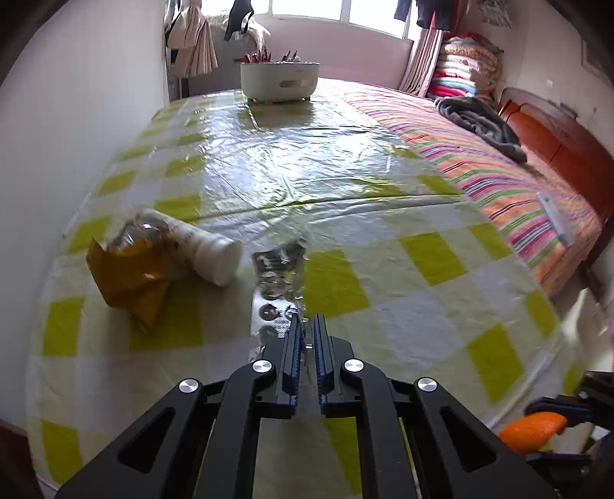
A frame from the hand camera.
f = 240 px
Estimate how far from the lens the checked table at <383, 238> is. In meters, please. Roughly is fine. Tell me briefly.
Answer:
0.20 m.
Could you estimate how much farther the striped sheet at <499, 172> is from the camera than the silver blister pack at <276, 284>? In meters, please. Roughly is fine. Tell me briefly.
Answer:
I'd say 0.22 m.
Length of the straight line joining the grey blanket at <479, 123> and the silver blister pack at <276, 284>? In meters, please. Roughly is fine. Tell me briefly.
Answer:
Close to 1.04 m.
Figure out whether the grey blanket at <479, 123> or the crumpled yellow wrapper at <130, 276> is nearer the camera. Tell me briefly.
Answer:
That would be the crumpled yellow wrapper.
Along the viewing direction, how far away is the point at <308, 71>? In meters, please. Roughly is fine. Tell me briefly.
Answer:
About 0.46 m from the camera.
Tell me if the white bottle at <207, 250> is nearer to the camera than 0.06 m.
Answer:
Nope
